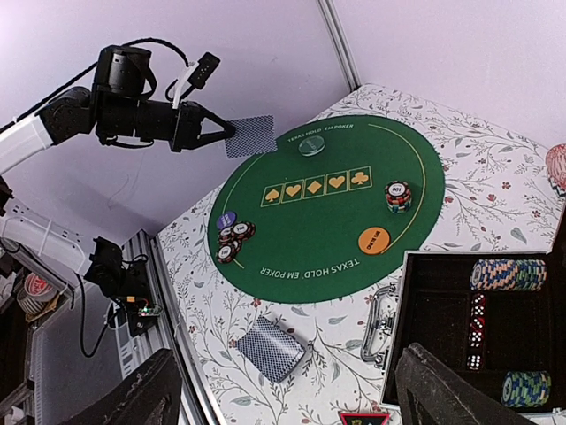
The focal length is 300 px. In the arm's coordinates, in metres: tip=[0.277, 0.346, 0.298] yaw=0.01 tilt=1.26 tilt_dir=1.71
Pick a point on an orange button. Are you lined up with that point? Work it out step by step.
Orange button: at (374, 239)
Spot straight below the gripper: (383, 419)
Gap right in the picture ≈ 0.034 m, after correcting for the viewing angle (in raw pixels, the point is left of the landing spot)
Gap up in the picture ≈ 0.258 m
Picture right, in the arm's axes = (cos(yaw), sin(yaw)) = (cos(0.01), sin(0.01)) = (1.000, 0.010)
Picture up, in the arm's axes = (-sin(yaw), cos(yaw)) = (-0.010, 1.000)
Move = gap right · picture right + gap up · picture up = 0.034 · (1.000, 0.010) + 0.258 · (-0.010, 1.000) = (0.031, 0.258) m
Goal = tip + move = (0.277, 0.346) + (0.031, 0.258) = (0.308, 0.604) m
Length of the move = √(0.031² + 0.258²) = 0.260 m
Lined up (within 0.02 m)? 0.260 ≥ 0.02, so no
